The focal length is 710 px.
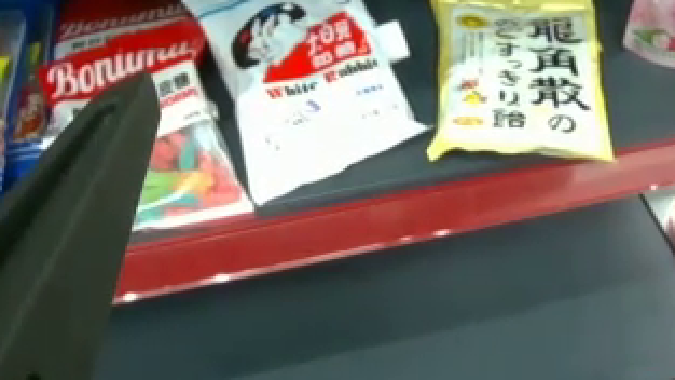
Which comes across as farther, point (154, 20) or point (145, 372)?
point (145, 372)

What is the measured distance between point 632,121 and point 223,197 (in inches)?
12.29

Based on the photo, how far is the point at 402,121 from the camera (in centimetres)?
51.1

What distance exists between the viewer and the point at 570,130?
49.1cm

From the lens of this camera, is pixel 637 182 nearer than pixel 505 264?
Yes

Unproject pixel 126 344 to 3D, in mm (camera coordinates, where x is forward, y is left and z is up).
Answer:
(856, 244, -179)

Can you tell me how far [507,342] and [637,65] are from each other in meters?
0.397

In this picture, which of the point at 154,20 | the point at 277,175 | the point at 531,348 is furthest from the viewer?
the point at 531,348

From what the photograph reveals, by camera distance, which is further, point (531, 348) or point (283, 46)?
point (531, 348)

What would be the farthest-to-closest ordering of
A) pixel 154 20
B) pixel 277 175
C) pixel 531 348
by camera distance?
1. pixel 531 348
2. pixel 154 20
3. pixel 277 175

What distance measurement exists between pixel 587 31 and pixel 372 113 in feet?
0.648

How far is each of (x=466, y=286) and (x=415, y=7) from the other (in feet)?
1.315

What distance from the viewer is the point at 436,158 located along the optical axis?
502 mm

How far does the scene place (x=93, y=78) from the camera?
51.1 centimetres

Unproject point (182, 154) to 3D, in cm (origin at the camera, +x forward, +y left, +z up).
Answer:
(49.2, 10.6, 2.4)

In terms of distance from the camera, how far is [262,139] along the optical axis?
1.641 feet

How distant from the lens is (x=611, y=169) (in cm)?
50.9

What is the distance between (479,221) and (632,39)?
0.210 m

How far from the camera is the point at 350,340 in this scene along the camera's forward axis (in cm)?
84.9

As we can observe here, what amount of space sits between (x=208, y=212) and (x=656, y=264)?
642 mm

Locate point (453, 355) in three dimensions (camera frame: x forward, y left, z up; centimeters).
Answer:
(83.1, -13.7, -19.2)

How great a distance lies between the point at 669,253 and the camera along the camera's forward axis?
0.892m

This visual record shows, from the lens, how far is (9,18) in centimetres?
57.4
